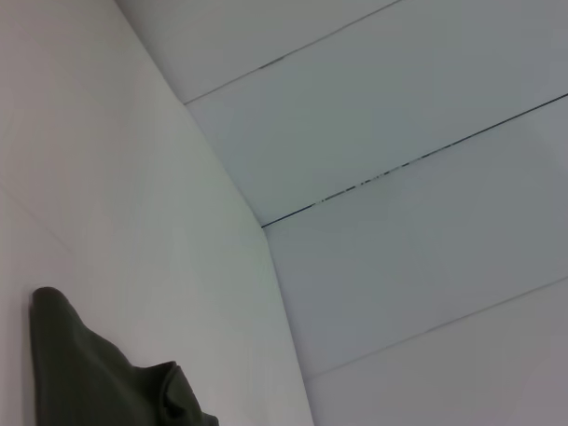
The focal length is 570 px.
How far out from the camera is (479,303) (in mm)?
982

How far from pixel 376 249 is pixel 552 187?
33.6 centimetres

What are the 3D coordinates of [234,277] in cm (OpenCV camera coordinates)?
(-7.4, 9.7, 85.1)

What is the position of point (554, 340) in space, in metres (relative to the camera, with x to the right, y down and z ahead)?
(0.422, 0.200, 0.901)

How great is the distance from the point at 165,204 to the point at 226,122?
1.291 feet

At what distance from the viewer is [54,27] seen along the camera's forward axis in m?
0.571

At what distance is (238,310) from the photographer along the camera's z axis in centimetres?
79.3

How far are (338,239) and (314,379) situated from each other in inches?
11.67

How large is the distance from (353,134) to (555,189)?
0.378m

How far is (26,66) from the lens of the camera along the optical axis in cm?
47.8

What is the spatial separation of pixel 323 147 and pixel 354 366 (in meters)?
0.422

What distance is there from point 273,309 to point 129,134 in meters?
0.488

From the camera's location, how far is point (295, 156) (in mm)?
1129

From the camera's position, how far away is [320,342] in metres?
1.062

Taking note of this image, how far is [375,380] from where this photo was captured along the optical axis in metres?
0.978

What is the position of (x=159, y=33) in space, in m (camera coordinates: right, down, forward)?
(-0.192, -0.280, 0.887)

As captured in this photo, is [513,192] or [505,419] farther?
[513,192]

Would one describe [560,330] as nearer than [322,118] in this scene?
Yes

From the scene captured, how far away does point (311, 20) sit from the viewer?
0.920 m

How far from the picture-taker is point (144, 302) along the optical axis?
0.505 m

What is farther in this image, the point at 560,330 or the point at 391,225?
the point at 391,225
